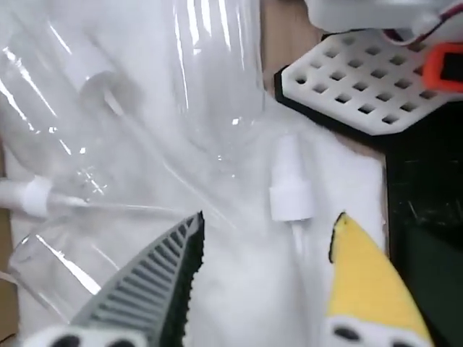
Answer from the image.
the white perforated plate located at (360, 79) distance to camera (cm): 13.7
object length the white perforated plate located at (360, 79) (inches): 2.2
